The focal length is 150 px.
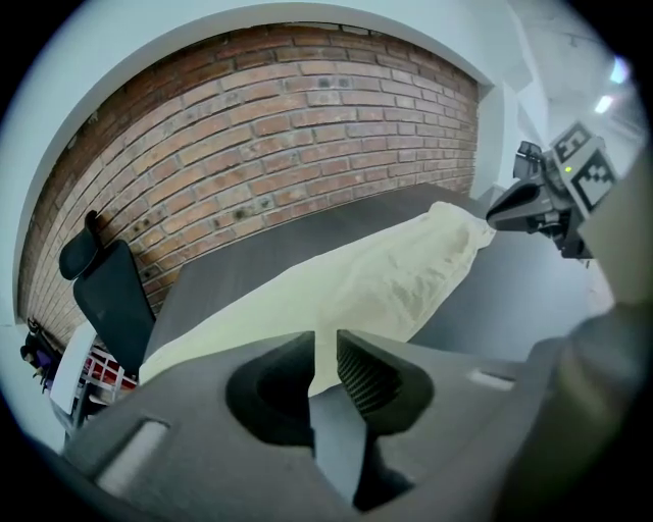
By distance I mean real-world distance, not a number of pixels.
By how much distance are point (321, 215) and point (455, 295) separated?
462 mm

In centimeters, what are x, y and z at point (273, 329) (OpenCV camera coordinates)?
(-8.9, 12.0, 23.5)

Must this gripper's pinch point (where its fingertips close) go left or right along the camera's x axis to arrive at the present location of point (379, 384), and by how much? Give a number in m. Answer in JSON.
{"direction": "right", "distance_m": 0.020}

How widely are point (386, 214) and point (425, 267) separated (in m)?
0.255

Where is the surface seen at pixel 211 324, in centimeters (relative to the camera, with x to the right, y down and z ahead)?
(-23.3, 13.6, 25.5)

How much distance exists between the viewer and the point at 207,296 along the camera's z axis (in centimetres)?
32.3

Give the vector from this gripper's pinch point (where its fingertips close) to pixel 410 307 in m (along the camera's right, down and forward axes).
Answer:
(0.126, 0.028, 0.117)

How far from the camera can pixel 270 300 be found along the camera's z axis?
28.5cm

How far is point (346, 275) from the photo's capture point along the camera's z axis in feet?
1.000

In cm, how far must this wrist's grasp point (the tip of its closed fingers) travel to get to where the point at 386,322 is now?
14.1

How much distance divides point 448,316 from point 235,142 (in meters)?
0.659

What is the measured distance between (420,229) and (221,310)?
1.709 ft

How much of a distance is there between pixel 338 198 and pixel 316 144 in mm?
213

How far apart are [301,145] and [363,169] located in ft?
0.842

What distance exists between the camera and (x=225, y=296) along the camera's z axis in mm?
314

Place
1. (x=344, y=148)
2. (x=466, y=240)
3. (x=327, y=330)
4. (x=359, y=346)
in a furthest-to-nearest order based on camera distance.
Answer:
(x=344, y=148)
(x=466, y=240)
(x=327, y=330)
(x=359, y=346)

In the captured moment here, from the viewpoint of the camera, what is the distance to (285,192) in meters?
0.500

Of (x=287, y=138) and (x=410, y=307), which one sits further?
(x=287, y=138)

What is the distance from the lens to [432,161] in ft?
2.107

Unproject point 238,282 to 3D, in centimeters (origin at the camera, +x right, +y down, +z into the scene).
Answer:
(-21.7, 6.3, 34.4)

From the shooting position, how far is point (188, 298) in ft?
1.071

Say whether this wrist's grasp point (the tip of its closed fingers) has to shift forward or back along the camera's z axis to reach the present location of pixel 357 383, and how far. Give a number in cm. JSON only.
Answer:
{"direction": "back", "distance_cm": 2.4}

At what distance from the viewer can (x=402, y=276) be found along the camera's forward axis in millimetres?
278

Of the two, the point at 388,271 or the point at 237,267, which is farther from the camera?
the point at 237,267

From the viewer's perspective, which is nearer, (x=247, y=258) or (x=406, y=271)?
(x=406, y=271)

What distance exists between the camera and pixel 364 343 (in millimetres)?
86

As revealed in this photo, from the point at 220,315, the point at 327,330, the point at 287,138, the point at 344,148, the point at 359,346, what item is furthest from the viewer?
the point at 344,148
